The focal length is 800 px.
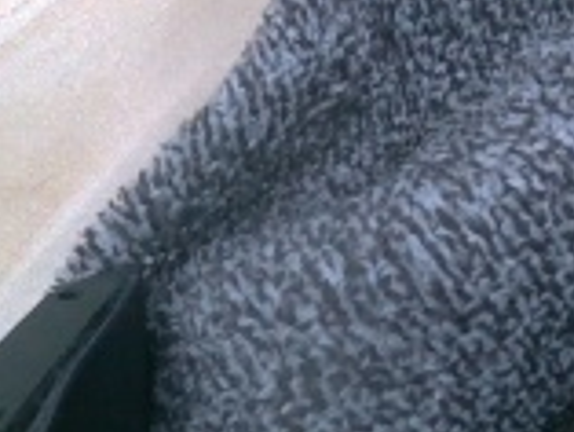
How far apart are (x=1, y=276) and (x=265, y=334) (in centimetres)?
5.5

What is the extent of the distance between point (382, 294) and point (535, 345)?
0.059 feet

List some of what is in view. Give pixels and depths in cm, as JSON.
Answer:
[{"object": "cloth", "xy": [506, 162], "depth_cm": 8.5}]

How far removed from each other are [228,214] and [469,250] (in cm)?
3.1

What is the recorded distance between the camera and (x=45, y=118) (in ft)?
0.45

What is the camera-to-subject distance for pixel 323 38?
0.10 metres

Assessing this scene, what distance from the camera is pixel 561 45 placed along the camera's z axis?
0.10m

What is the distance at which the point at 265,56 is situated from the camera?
99 millimetres

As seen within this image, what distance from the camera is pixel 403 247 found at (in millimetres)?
85

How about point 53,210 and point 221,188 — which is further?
point 53,210

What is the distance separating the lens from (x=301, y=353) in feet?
0.28

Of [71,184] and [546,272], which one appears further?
[71,184]

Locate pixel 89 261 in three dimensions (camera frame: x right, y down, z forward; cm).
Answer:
(-2.4, 0.6, 9.9)

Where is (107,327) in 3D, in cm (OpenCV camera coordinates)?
(-1.8, 1.1, 8.1)

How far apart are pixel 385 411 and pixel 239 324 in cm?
1.9

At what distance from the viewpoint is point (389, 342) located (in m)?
0.08

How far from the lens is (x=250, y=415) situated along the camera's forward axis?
0.284 feet
